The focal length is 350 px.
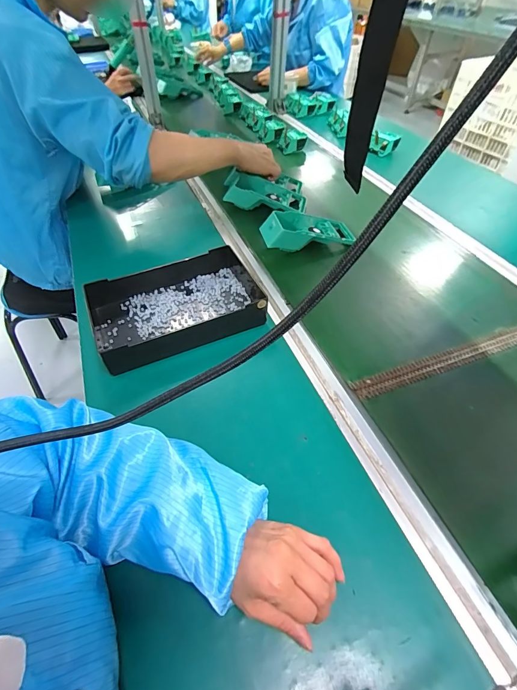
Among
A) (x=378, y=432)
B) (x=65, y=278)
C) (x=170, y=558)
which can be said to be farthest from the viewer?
(x=65, y=278)

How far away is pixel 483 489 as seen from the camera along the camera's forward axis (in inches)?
16.00

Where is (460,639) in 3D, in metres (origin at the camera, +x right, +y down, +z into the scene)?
(0.179, 0.262, 0.310)

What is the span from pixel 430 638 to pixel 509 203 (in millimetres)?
1114

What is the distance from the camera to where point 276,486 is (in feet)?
1.316

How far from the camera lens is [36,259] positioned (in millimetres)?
837

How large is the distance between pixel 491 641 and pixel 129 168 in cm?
83.4

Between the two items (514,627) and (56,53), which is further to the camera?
(56,53)

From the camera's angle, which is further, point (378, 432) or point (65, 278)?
point (65, 278)

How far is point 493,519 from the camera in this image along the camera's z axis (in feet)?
1.264

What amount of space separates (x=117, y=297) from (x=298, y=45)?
1.508m

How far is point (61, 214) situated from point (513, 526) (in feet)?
3.366

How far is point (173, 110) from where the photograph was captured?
57.82 inches

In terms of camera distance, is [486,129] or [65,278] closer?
[65,278]

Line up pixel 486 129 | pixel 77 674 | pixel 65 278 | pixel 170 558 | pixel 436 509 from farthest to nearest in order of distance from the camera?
pixel 486 129
pixel 65 278
pixel 436 509
pixel 170 558
pixel 77 674

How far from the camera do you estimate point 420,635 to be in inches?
12.40

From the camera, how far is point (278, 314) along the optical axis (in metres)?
0.589

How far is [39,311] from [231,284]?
0.691 meters

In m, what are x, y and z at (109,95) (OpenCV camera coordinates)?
(-0.280, -0.464, 0.646)

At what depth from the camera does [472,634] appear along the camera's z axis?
0.313 meters

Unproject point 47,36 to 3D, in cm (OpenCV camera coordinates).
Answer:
(-37.2, -53.9, 60.6)

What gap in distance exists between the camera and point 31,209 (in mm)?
751

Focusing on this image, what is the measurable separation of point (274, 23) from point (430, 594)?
1.535 metres
